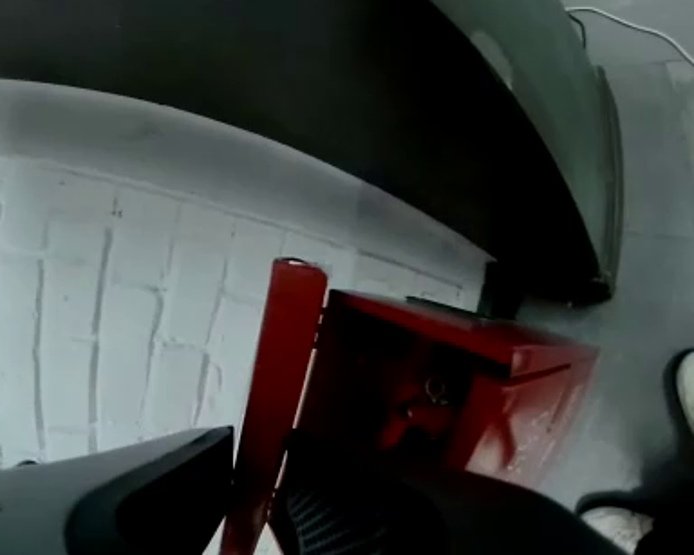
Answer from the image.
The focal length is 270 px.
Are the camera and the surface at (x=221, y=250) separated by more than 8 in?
yes

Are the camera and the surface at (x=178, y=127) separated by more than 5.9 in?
yes

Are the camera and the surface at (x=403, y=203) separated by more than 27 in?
no

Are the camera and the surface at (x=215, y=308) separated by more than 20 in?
no

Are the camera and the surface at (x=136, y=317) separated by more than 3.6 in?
yes

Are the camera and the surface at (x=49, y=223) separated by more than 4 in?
yes

